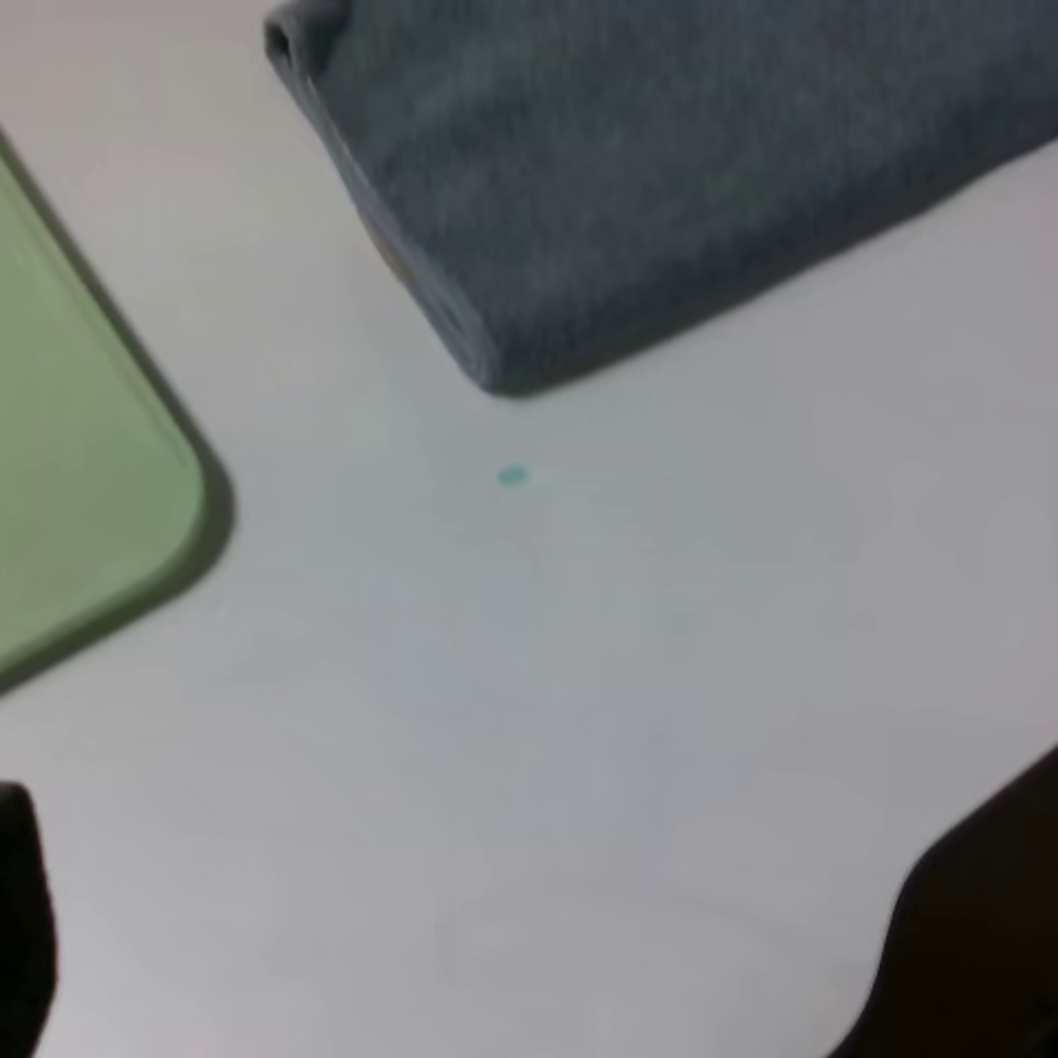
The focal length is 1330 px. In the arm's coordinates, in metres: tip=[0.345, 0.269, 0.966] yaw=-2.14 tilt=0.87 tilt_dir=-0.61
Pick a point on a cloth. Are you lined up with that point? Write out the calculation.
Cloth: at (583, 175)
Spot straight below the gripper: below the picture
Offset right in the picture ≈ 0.024 m
Offset up in the picture ≈ 0.285 m
Picture right, in the arm's axes = (cos(yaw), sin(yaw)) = (cos(-2.14), sin(-2.14)) = (-0.539, -0.842)
Picture up, in the arm's axes = (-sin(yaw), cos(yaw)) = (0.842, -0.539)
Move = offset right × picture right + offset up × picture up = 0.024 × (-0.539, -0.842) + 0.285 × (0.842, -0.539) = (0.227, -0.174) m
Goal = tip + move = (0.345, 0.269) + (0.227, -0.174) = (0.572, 0.095) m
Distance to move = √(0.227² + (-0.174)²) = 0.286 m
Lined up (within 0.02 m)? 0.286 ≥ 0.02, so no
